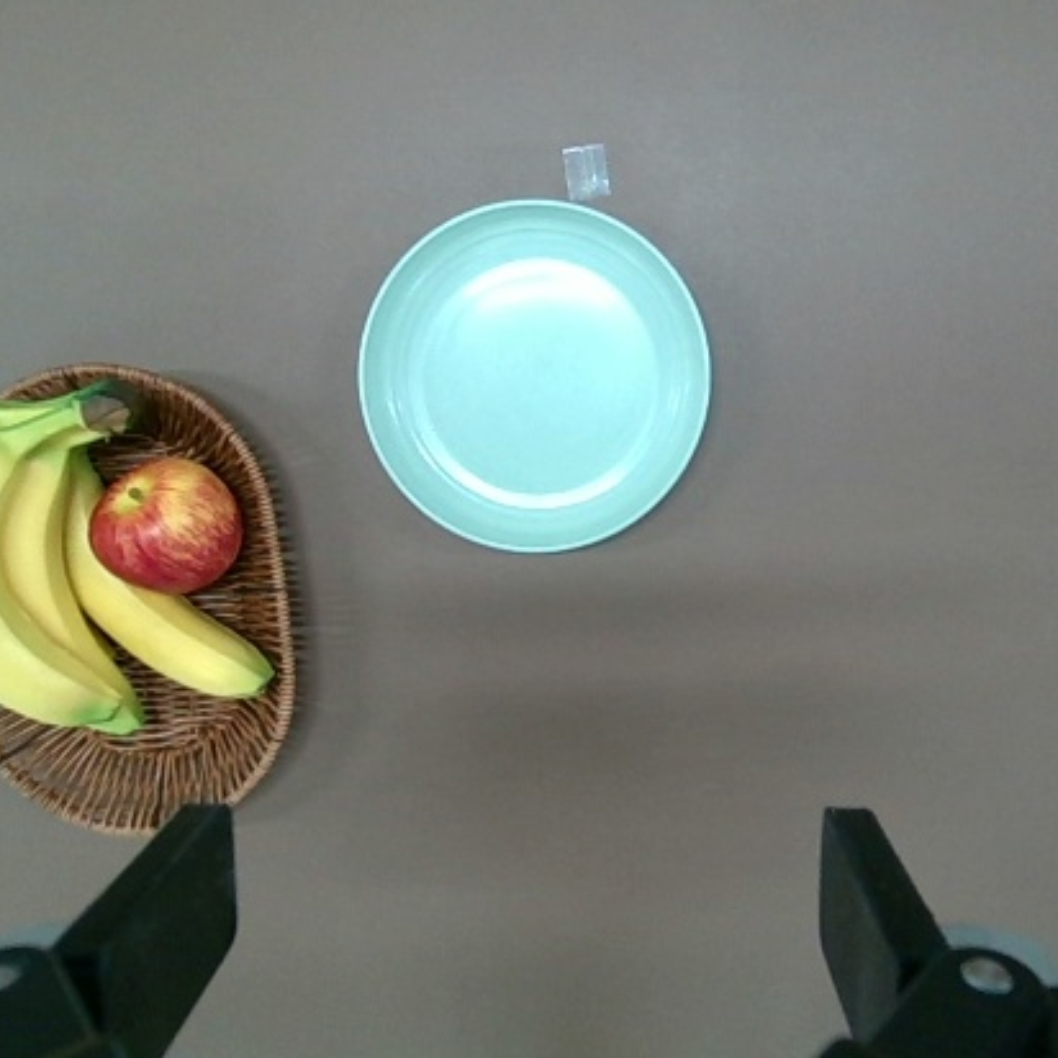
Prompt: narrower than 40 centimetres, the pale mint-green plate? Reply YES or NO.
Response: YES

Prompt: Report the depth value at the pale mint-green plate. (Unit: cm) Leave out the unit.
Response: 57.3

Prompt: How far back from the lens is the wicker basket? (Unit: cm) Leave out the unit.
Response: 60.4

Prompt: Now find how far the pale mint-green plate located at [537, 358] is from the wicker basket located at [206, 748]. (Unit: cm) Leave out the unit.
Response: 31.3

